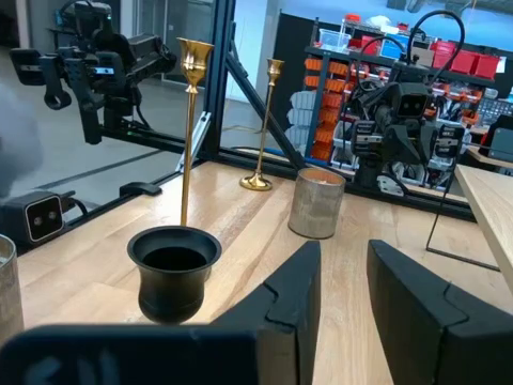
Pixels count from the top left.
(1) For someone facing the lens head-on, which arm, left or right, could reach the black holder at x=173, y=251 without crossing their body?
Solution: right
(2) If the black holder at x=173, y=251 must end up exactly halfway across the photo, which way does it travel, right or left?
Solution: right
